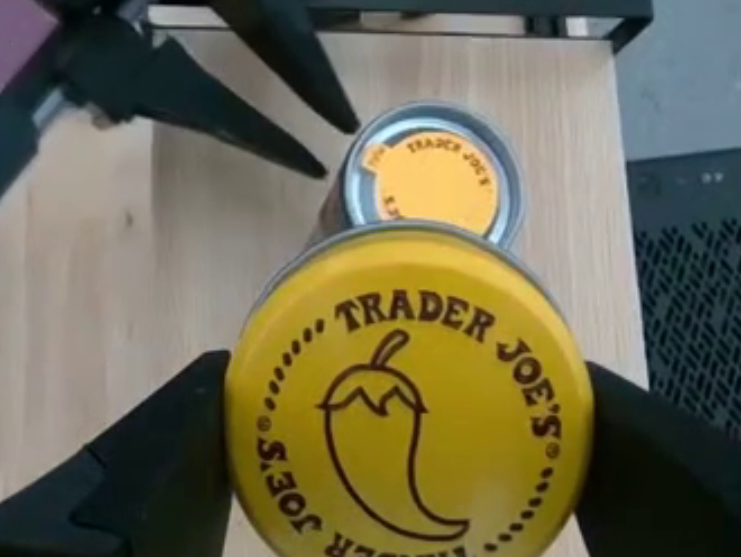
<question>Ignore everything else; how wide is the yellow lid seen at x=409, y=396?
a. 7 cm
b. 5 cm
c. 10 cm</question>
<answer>b. 5 cm</answer>
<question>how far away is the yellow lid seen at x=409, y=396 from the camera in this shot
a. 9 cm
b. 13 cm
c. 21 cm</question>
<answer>a. 9 cm</answer>
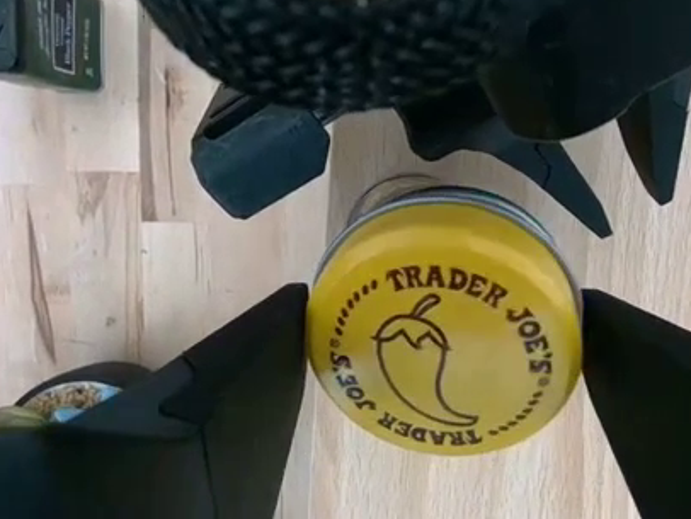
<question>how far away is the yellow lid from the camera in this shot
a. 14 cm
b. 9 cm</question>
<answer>b. 9 cm</answer>
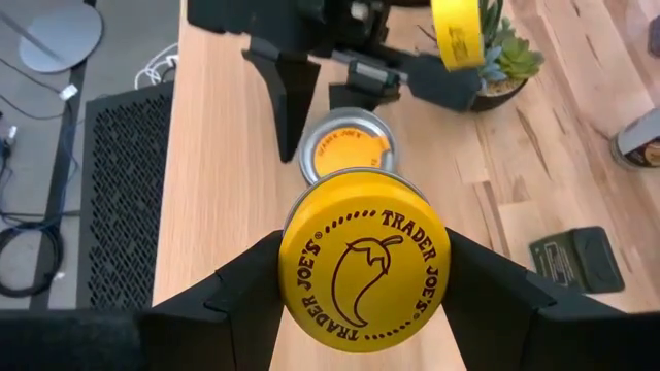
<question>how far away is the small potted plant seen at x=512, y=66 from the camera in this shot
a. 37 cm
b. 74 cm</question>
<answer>a. 37 cm</answer>
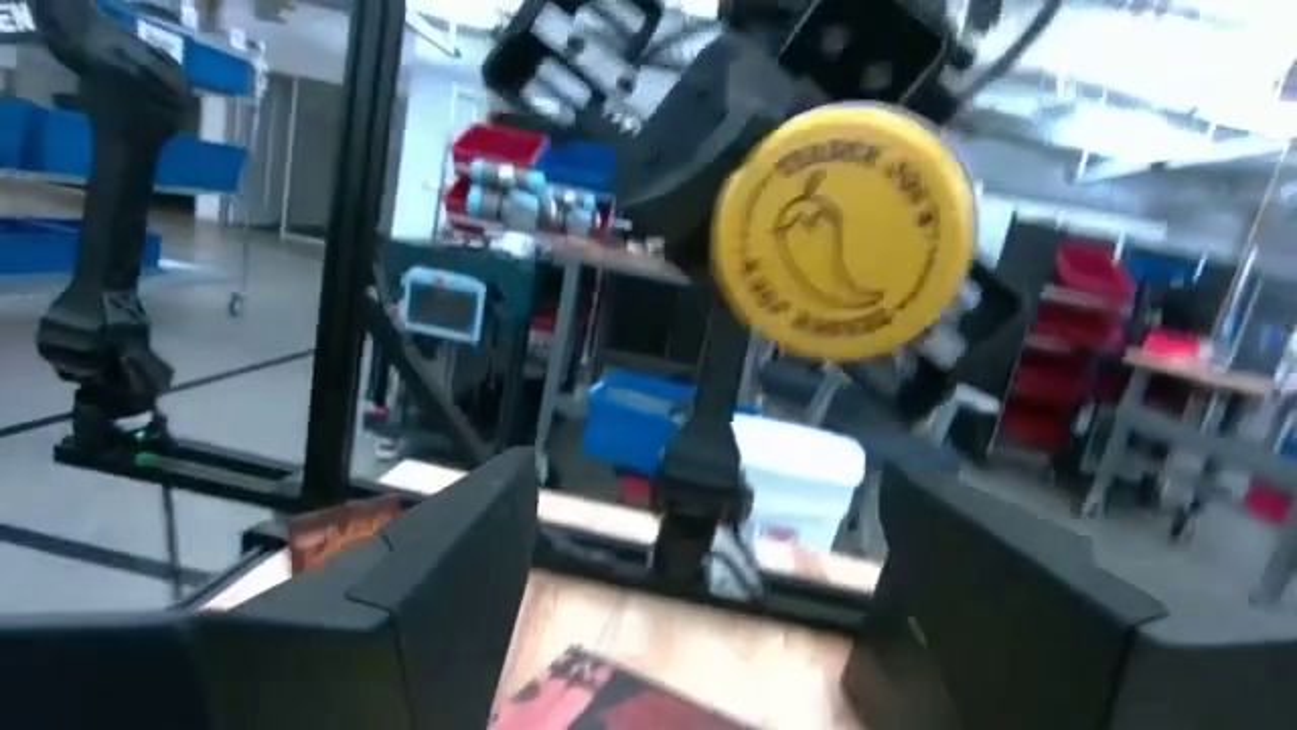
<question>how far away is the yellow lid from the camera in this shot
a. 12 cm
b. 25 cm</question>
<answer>a. 12 cm</answer>
